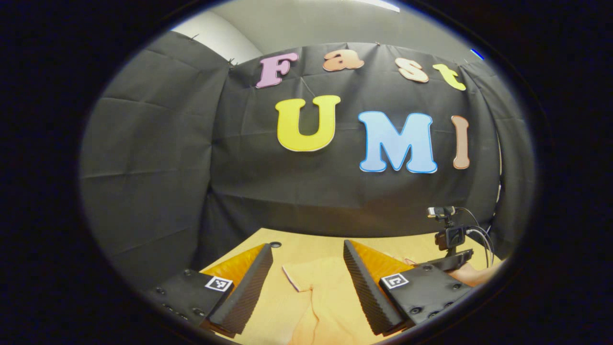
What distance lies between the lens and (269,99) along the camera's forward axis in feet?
2.851

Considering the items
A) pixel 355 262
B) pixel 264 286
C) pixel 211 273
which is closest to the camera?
pixel 211 273

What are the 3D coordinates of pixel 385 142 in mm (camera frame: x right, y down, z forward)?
(384, -192, 661)

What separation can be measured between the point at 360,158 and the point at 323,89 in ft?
1.727

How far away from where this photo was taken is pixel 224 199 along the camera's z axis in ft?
2.959

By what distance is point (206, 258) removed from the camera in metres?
0.793

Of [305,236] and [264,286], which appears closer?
[264,286]

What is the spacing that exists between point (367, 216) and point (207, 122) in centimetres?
130.9

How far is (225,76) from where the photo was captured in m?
1.033

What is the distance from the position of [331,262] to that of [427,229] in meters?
0.591

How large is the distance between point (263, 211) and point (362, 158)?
0.616m

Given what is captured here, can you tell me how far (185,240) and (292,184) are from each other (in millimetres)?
819

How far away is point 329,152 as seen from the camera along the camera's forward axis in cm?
73.4

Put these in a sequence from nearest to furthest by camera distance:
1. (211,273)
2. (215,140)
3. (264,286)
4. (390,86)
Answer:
1. (211,273)
2. (264,286)
3. (390,86)
4. (215,140)

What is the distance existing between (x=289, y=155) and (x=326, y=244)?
1.760ft

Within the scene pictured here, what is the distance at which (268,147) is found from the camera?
82.3cm

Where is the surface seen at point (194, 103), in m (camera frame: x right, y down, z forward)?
(-0.848, -0.629, 0.795)

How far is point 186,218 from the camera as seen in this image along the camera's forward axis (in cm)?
71.6

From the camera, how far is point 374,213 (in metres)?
0.682

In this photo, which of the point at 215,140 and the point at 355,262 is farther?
the point at 215,140

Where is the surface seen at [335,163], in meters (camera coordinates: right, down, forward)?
(0.142, -0.077, 0.728)

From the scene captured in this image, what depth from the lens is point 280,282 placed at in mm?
380

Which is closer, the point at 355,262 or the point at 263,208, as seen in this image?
the point at 355,262
